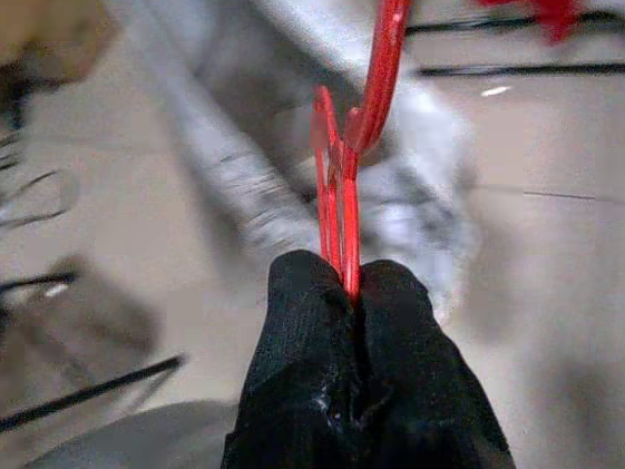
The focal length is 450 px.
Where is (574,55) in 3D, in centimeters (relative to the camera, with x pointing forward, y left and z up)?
(90.4, -52.9, 36.3)

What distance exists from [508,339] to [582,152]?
1.266ft

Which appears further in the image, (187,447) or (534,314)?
(534,314)

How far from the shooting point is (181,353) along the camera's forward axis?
2.838 feet

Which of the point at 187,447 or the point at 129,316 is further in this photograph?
the point at 129,316

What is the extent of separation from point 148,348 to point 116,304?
14.5cm

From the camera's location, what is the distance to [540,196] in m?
0.81

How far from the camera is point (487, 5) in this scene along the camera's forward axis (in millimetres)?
892

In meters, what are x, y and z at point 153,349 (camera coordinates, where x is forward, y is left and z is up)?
(0.893, 0.319, -0.229)

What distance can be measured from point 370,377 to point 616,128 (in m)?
0.96

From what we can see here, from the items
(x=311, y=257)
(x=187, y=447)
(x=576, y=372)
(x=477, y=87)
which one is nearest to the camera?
(x=311, y=257)

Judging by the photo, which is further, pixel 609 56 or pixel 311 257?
pixel 609 56

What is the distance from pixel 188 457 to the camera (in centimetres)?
38.9

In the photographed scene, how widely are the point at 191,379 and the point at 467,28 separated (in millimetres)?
964

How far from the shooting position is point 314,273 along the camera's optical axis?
81 mm

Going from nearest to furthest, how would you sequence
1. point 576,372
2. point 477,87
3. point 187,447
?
1. point 187,447
2. point 576,372
3. point 477,87

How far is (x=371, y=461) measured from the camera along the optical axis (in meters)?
0.06

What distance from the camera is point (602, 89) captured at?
2.823ft

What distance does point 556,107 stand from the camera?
34.22 inches

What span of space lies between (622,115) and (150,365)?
99.9 cm

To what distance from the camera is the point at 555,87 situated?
0.89 m

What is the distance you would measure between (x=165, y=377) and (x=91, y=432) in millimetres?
510

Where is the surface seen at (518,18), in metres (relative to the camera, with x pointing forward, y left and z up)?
(0.989, -0.456, 0.479)
